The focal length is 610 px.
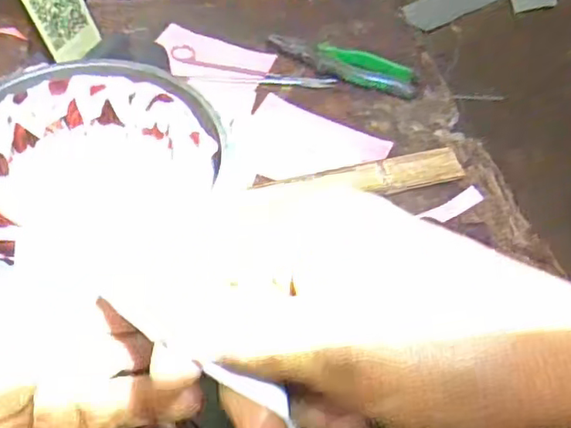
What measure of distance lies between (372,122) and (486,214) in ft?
0.560

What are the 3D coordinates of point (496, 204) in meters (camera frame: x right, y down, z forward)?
(0.228, -0.010, 0.667)

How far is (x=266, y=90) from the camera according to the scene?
0.737m

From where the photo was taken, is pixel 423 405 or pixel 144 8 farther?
pixel 144 8

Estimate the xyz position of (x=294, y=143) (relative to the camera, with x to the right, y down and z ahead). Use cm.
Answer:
(1.0, -8.0, 68.4)

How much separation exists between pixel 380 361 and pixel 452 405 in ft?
0.072

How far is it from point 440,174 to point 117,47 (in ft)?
1.234

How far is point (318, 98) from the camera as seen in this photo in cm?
74.1

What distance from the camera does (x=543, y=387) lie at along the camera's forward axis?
0.540 ft

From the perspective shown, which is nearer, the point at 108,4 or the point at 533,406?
the point at 533,406

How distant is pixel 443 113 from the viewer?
741 millimetres

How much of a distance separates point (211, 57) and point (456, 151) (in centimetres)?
32.2

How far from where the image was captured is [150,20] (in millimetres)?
818

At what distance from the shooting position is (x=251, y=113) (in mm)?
712

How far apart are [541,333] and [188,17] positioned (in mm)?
778

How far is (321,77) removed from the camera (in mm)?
765

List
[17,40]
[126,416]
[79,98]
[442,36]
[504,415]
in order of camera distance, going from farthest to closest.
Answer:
[442,36] → [17,40] → [79,98] → [126,416] → [504,415]

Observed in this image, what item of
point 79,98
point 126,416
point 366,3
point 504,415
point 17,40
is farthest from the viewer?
point 366,3

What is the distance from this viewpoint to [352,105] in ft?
2.423

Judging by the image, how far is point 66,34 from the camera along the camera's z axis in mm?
626

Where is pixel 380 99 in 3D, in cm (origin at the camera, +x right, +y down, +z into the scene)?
(11.5, -14.0, 74.3)

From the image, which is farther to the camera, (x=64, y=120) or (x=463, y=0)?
(x=463, y=0)

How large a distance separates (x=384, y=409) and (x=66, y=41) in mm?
574
